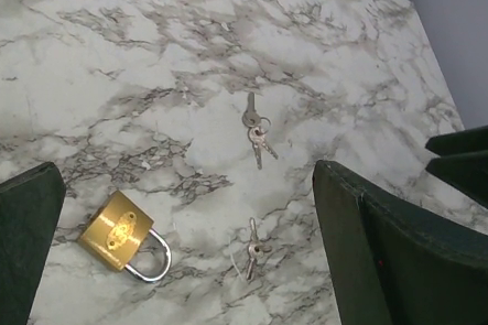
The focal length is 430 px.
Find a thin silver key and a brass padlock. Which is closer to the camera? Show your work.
Thin silver key: at (256, 136), depth ≈ 45.9 cm
Brass padlock: at (117, 231), depth ≈ 31.6 cm
Comparison: 31.6 < 45.9
Closer to the camera: brass padlock
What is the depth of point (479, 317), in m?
0.061
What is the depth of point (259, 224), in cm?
41.7
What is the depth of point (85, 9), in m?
0.395
